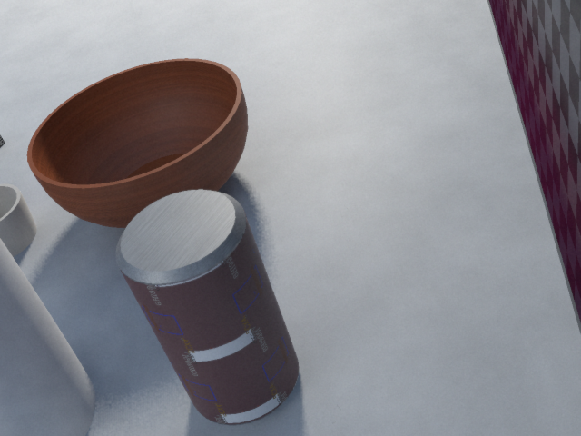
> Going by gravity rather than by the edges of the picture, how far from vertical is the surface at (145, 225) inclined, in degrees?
roughly 90°
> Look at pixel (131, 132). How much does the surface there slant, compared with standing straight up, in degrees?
roughly 37°
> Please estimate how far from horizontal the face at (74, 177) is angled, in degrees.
roughly 56°
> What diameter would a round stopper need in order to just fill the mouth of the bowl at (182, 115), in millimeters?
roughly 162mm
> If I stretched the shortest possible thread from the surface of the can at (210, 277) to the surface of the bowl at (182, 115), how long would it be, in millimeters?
roughly 102mm
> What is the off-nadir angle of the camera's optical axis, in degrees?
roughly 51°
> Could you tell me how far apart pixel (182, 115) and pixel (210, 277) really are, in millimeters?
roughly 324mm
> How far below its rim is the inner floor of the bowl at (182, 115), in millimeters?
roughly 69mm
